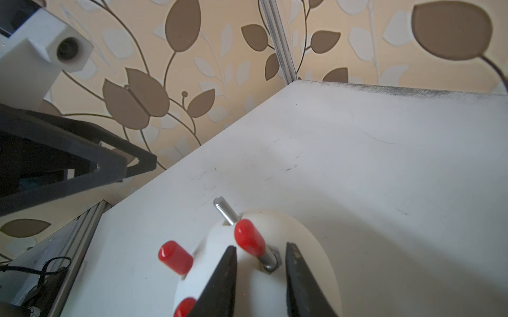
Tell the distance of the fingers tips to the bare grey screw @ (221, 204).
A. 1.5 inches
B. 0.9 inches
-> A
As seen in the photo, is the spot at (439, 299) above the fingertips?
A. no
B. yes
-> A
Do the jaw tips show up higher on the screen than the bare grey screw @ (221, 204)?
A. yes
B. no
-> B
